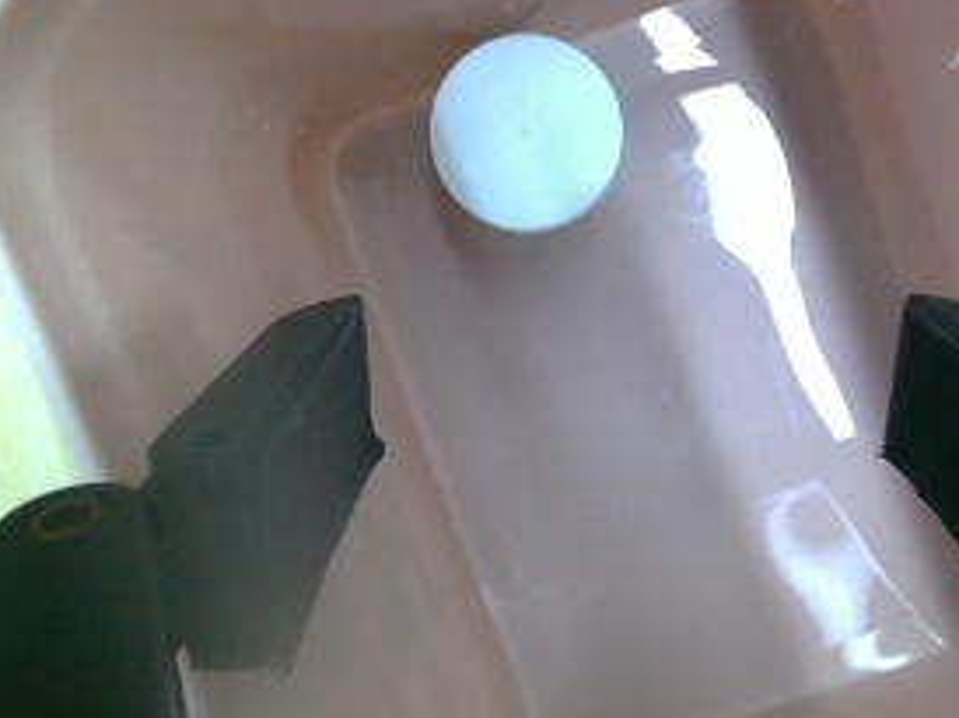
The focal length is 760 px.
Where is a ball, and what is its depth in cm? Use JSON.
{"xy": [526, 131], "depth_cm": 15.4}
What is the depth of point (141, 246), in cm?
11.8
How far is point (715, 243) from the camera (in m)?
0.217
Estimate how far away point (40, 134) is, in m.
0.099
